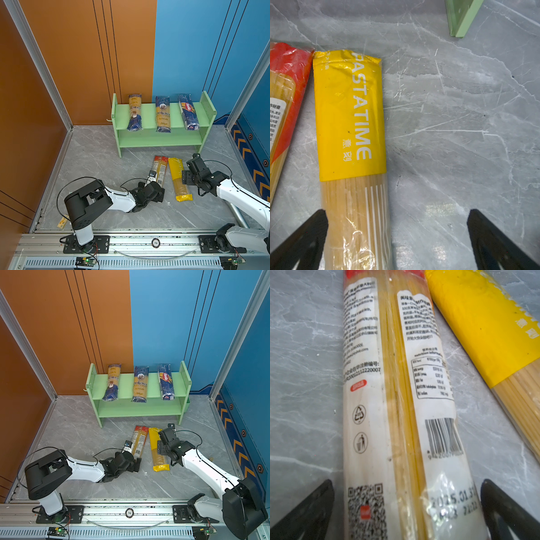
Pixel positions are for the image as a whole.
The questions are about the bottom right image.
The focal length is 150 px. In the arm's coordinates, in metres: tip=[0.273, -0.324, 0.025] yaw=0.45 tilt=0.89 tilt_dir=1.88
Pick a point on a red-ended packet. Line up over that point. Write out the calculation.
Red-ended packet: pixel (396, 410)
Going straight down, the gripper lands at: (406, 489)
Offset right in the image ≈ -0.011 m
Offset up in the image ≈ 0.040 m
Image right, in the arm's axes = (cos(yaw), sin(yaw)) = (cos(0.45), sin(0.45)) = (0.900, 0.435)
Image up, in the arm's axes = (-sin(yaw), cos(yaw)) = (-0.435, 0.900)
Move = offset right · image right + offset up · image up = -0.011 · (0.900, 0.435) + 0.040 · (-0.435, 0.900) = (-0.027, 0.031) m
Goal = tip + move = (0.273, -0.324) + (-0.027, 0.031) = (0.246, -0.293) m
Distance to move = √((-0.027)² + 0.031²) = 0.041 m
Lined up already (within 0.02 m)? 0.041 ≥ 0.02, so no
